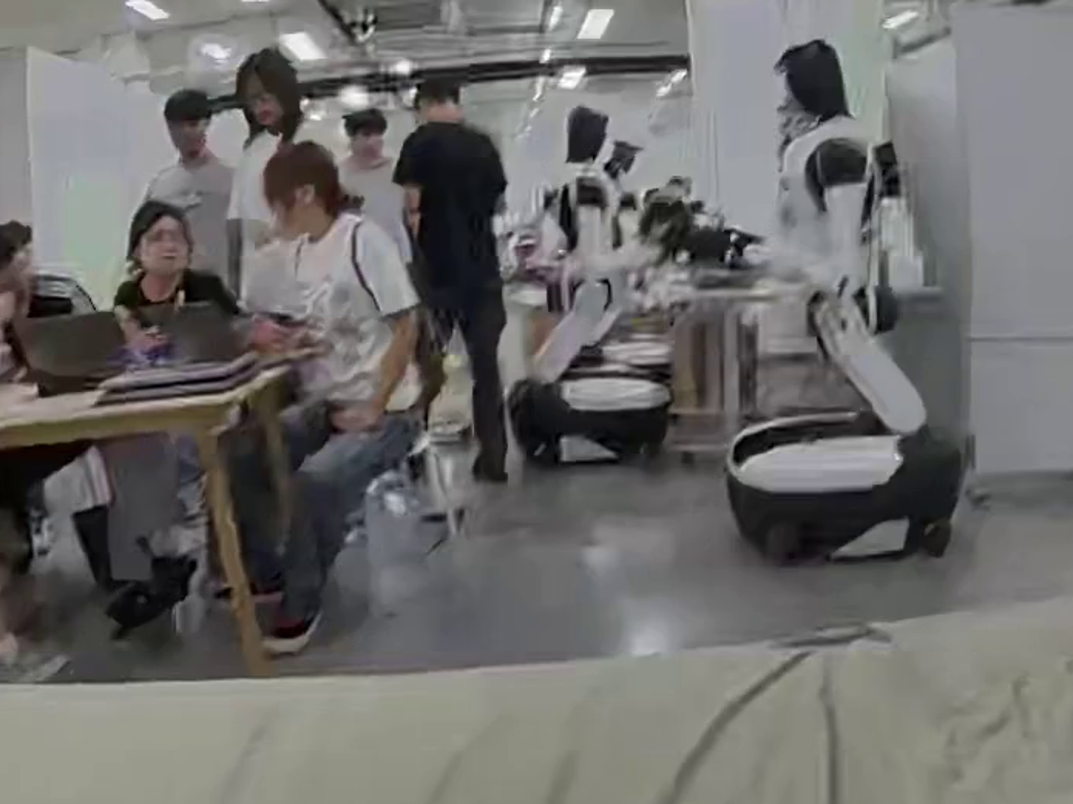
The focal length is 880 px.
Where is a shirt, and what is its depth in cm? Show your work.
Location: (345, 277)
Edge pixels: (338, 217), (367, 399)
Span in pixels = sqrt((367 - 338)^2 + (399 - 217)^2) = 184 px
Real span: about 50.2 cm
Depth = focal length * real span / span in pixels = 880 * 50.2 / 184 = 240.1 cm
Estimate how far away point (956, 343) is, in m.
3.035
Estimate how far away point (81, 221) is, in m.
6.375
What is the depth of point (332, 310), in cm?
229.2
